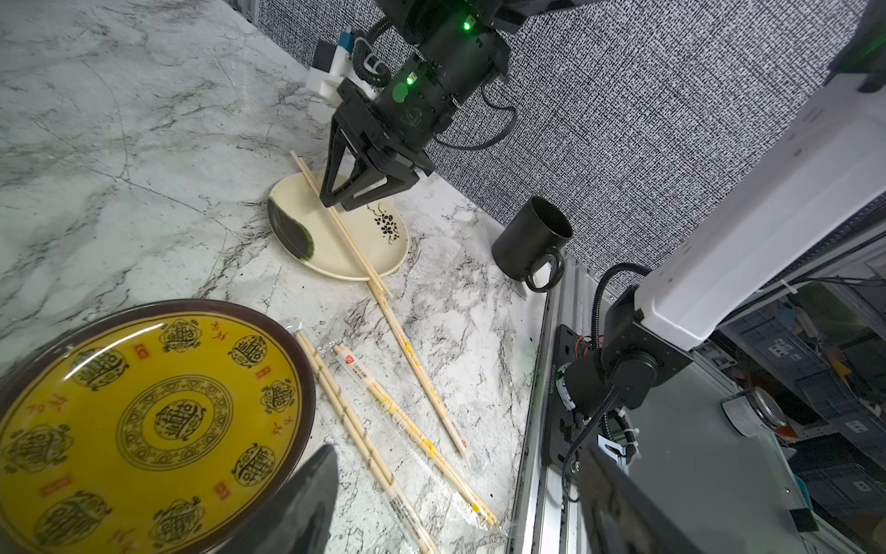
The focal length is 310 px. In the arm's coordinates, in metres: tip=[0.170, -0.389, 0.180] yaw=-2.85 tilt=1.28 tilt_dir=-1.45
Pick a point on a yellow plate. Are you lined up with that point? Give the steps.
Yellow plate: at (158, 414)
Where the gripper would land if lowered straight down: (326, 530)
Gap right in the image ≈ -0.115 m
Gap up in the image ≈ 0.046 m
Image right, in the arm's axes = (cos(yaw), sin(yaw)) = (cos(-2.85), sin(-2.85)) = (-0.958, -0.287)
Image up, in the arm's axes = (-sin(yaw), cos(yaw)) = (0.287, -0.958)
Move = gap right × image right + gap up × image up = -0.115 × (-0.958, -0.287) + 0.046 × (0.287, -0.958) = (0.123, -0.011) m
New position = tip + move = (0.170, -0.389) + (0.123, -0.011) = (0.293, -0.400) m
Length of the move = √(0.123² + (-0.011)²) = 0.123 m
Lined up (within 0.02 m)? 0.123 ≥ 0.02, so no
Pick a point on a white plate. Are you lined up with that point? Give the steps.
White plate: at (306, 231)
Where the gripper would land if lowered straight down: (326, 530)
Gap right in the image ≈ -0.085 m
Gap up in the image ≈ 0.224 m
Image right, in the arm's axes = (cos(yaw), sin(yaw)) = (cos(-2.85), sin(-2.85)) = (-0.958, -0.287)
Image up, in the arm's axes = (-sin(yaw), cos(yaw)) = (0.287, -0.958)
Move = gap right × image right + gap up × image up = -0.085 × (-0.958, -0.287) + 0.224 × (0.287, -0.958) = (0.146, -0.190) m
New position = tip + move = (0.170, -0.389) + (0.146, -0.190) = (0.316, -0.579) m
Length of the move = √(0.146² + (-0.190)²) = 0.240 m
Lined up (within 0.02 m)? 0.240 ≥ 0.02, so no
